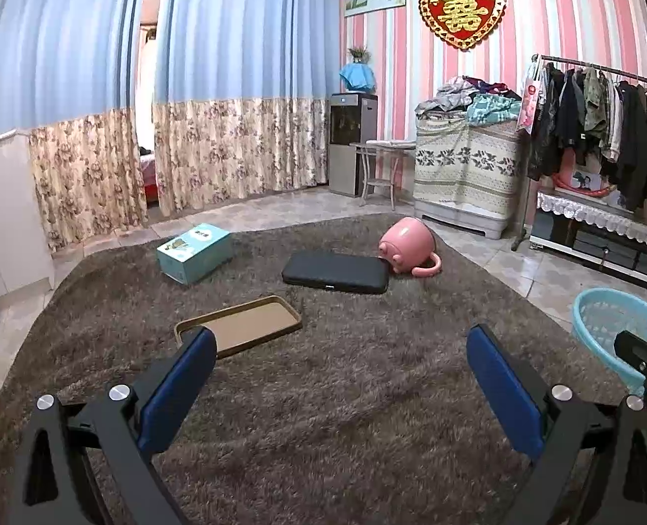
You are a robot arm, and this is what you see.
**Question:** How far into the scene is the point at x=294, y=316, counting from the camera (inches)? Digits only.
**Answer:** 14.8

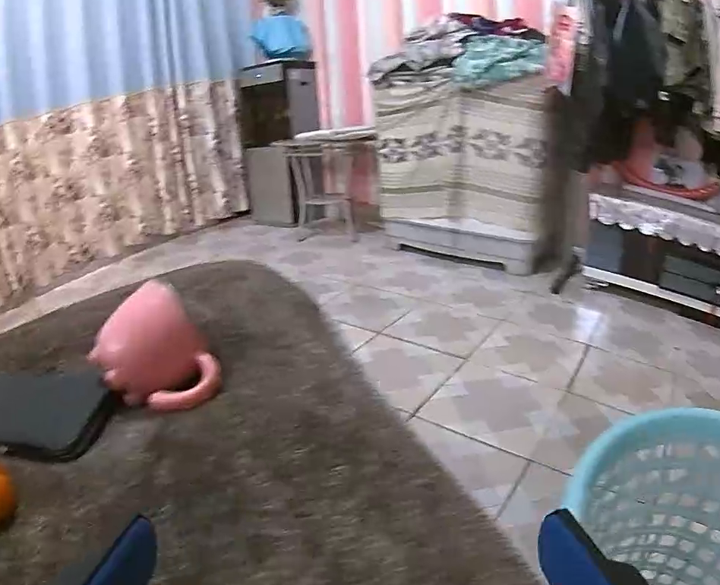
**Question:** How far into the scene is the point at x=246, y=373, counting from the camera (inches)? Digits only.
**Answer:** 12.9

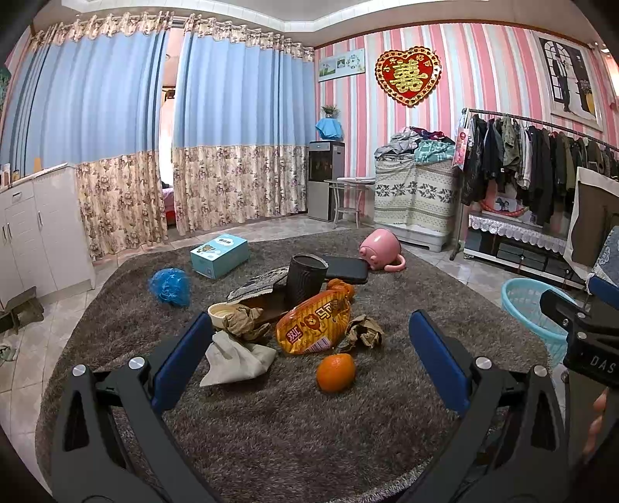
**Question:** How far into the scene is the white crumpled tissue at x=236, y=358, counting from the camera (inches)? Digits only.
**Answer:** 8.9

